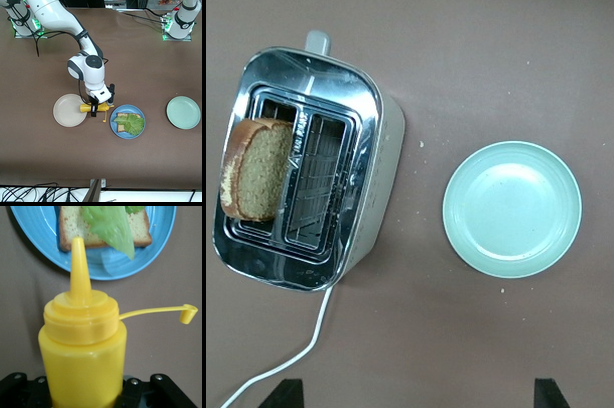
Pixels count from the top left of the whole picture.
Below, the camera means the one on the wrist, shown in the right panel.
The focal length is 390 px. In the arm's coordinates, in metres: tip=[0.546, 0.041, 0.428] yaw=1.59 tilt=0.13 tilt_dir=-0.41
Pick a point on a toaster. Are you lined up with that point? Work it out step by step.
Toaster: at (372, 155)
Spot straight below the gripper: (453, 221)
Gap right in the image ≈ -0.077 m
Gap up in the image ≈ 0.097 m
Image right, in the arm's axes = (cos(yaw), sin(yaw)) = (cos(1.59), sin(1.59)) = (-0.019, 1.000)
Image up, in the arm's axes = (-sin(yaw), cos(yaw)) = (-1.000, -0.019)
Move = gap right × image right + gap up × image up = -0.077 × (-0.019, 1.000) + 0.097 × (-1.000, -0.019) = (-0.096, -0.079) m
Goal = tip + move = (0.546, 0.041) + (-0.096, -0.079) = (0.450, -0.038) m
Length of the move = √((-0.096)² + (-0.079)²) = 0.124 m
Lined up (within 0.02 m)? 0.124 ≥ 0.02, so no
